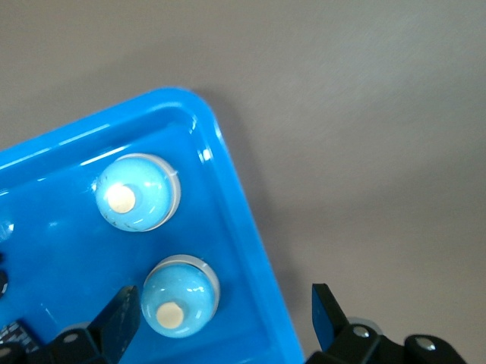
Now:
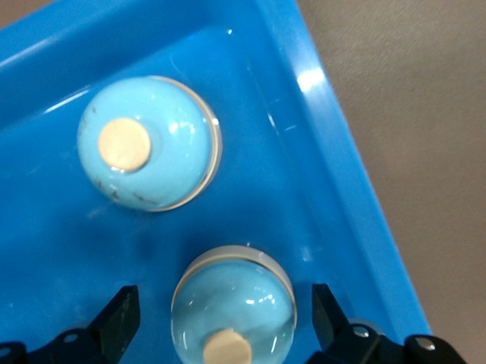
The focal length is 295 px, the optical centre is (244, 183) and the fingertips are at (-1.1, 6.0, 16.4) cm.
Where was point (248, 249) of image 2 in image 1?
[191, 258]
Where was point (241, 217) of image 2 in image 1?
[190, 237]
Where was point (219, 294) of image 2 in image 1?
[171, 282]
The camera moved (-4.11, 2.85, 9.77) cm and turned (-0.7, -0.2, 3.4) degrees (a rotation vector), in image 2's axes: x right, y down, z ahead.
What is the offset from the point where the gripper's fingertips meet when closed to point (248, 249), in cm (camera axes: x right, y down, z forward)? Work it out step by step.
Match in image 1: (191, 258)
Lens distortion: small
Corrected for the turn = (191, 258) rotated by (0.7, 0.2, -3.4) degrees = (197, 257)
Disparity in x = 197 − 248 = -51 px
Pixels from centre = 197 − 244 = -47 px
Depth = (focal length × move right − pixels from centre × move ahead) ÷ disparity = (295 × (-4.11) − (-47) × 9.77) ÷ (-51) = (-1212.45 − (-459.19)) ÷ (-51) = -753.26 ÷ (-51) = 14.8 cm
Right of the camera = (x − centre x) × depth ÷ focal length = (248 − 244) × 14.8 ÷ 295 = 0.2 cm
Down from the camera = (y − centre y) × depth ÷ focal length = (249 − 183) × 14.8 ÷ 295 = 3.3 cm
Offset = (right, down, depth) − fingertips = (0.2, 3.3, 14.8) − (-1.1, 6.0, 16.4) = (1.3, -2.7, -1.6) cm
Is that point where the fingertips would close? no
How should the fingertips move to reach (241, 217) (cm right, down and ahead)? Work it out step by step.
Match in image 1: (190, 237)
Lens distortion: small
Corrected for the turn = (190, 237) rotated by (0.7, 0.2, -3.4) degrees = (194, 236)
Disparity in x = 194 − 241 = -47 px
Pixels from centre = 194 − 244 = -50 px
Depth = (focal length × move right − pixels from centre × move ahead) ÷ disparity = (295 × (-4.11) − (-50) × 9.77) ÷ (-47) = (-1212.45 − (-488.5)) ÷ (-47) = -723.95 ÷ (-47) = 15.4 cm
Right of the camera = (x − centre x) × depth ÷ focal length = (241 − 244) × 15.4 ÷ 295 = -0.2 cm
Down from the camera = (y − centre y) × depth ÷ focal length = (217 − 183) × 15.4 ÷ 295 = 1.8 cm
Offset = (right, down, depth) − fingertips = (-0.2, 1.8, 15.4) − (-1.1, 6.0, 16.4) = (0.9, -4.2, -1.0) cm
Is that point where the fingertips would close? no
